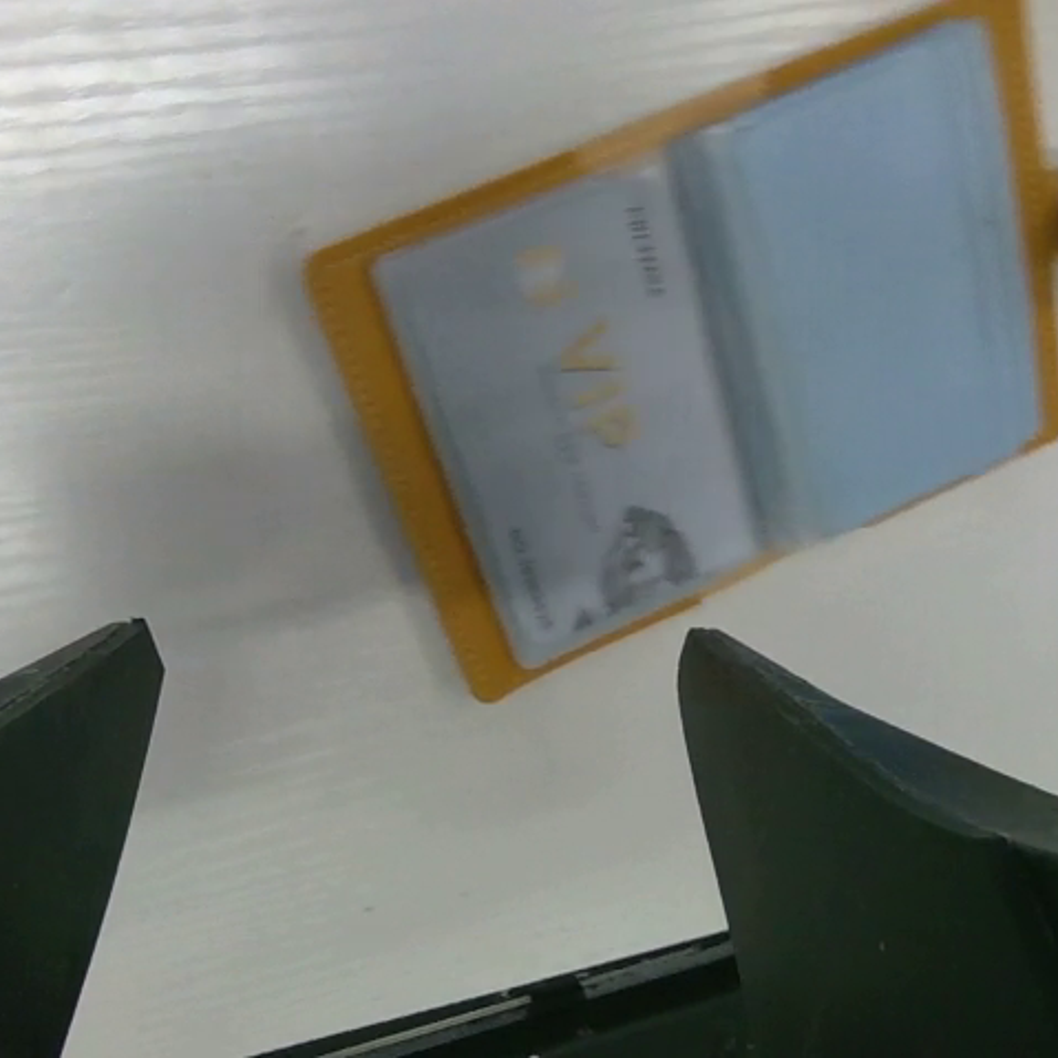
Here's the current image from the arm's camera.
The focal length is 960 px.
[request] How wide should I open the fingers to get around the silvery VIP card? Roughly is fine.
[reply] 6cm
[request] Longest side of the silvery VIP card — how long? Roughly is fine.
[reply] 9cm
[request] What's the z-distance of the silvery VIP card from the camera? Roughly is fine.
[reply] 20cm
